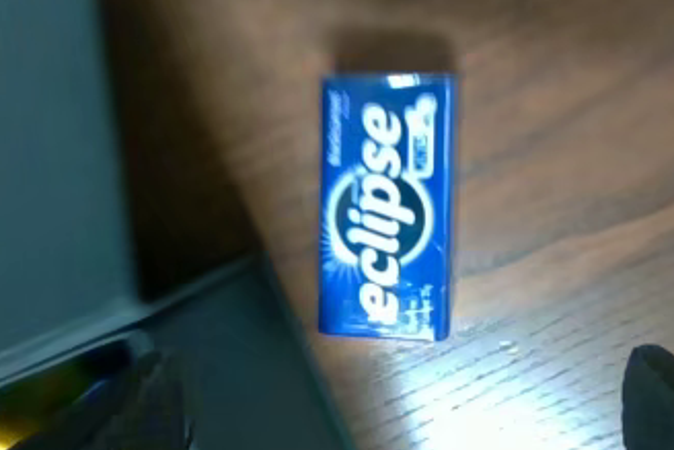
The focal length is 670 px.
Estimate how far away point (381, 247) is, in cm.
19.4
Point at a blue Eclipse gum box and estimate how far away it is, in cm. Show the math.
Location: (389, 109)
Edges: (384, 335), (389, 74)
Apparent size = √((389 - 384)² + (335 - 74)²) = 261 px
Actual size ≈ 7.6 cm
Distance = focal length · actual size / apparent size = 670 · 7.6 / 261 = 19.5 cm
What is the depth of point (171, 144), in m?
0.223
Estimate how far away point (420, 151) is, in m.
0.191
